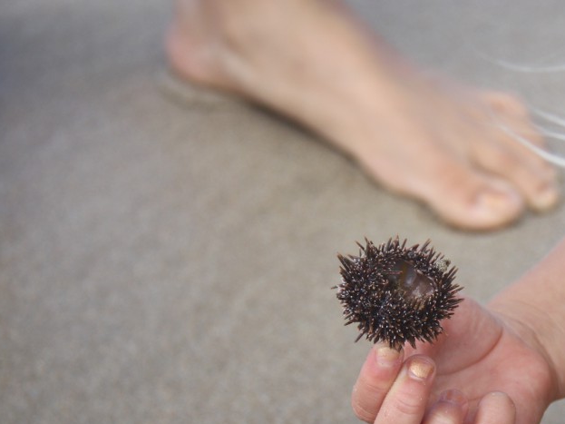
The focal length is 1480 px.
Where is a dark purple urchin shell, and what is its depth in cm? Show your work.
Location: (397, 292)
Edges: (337, 285), (460, 300)
Size in pixels = √((460 − 337)² + (300 − 285)²) = 124 px
Real size ≈ 4.5 cm
Distance from the camera = focal length × real size ÷ size in pixels = 1480 × 4.5 ÷ 124 = 53.7 cm
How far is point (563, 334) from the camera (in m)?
0.61
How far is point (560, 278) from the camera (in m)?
0.64
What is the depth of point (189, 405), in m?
0.74
